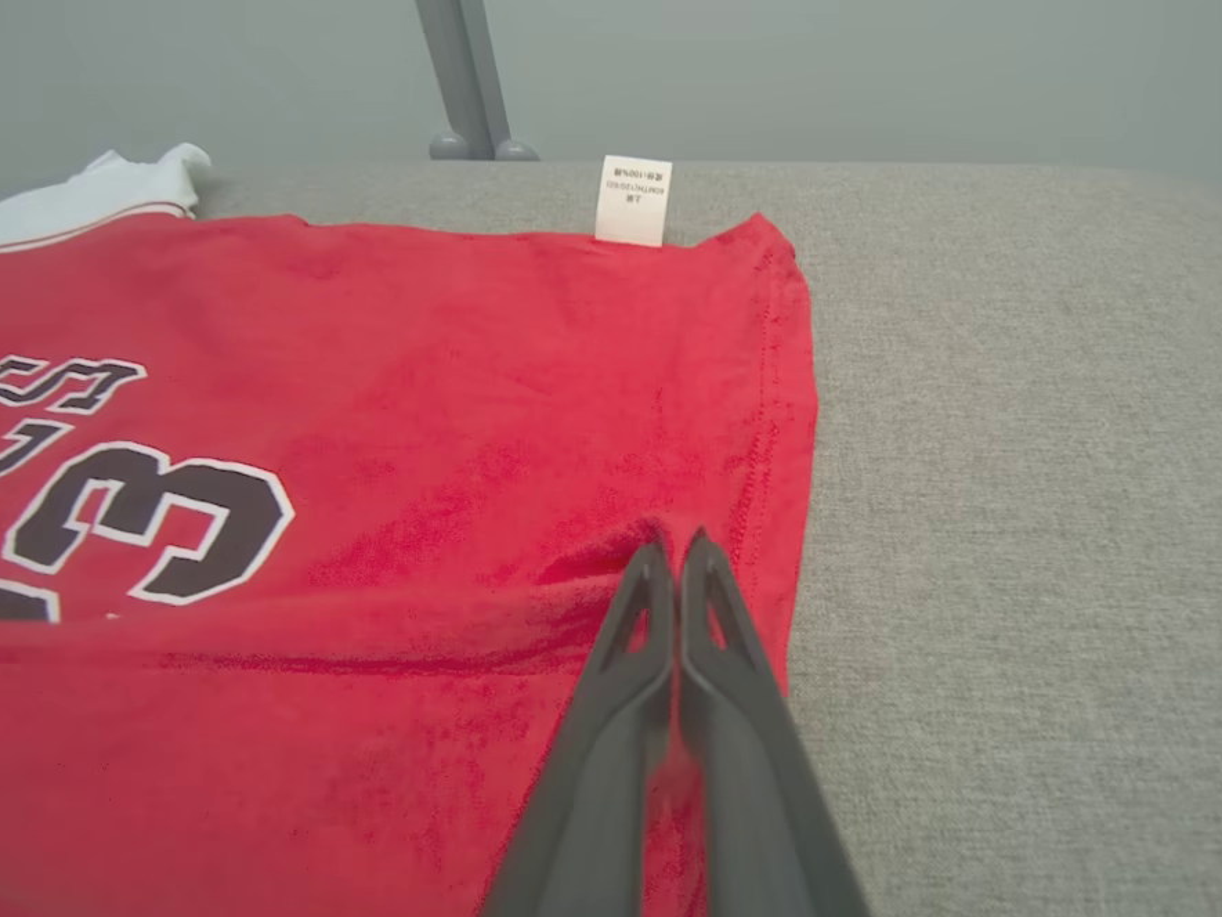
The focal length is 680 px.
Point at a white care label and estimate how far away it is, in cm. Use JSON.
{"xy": [635, 177], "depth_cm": 24.5}
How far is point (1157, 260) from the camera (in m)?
0.27
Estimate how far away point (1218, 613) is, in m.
0.17
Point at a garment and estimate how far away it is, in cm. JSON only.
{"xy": [235, 475], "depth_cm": 18.6}
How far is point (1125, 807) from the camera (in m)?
0.14
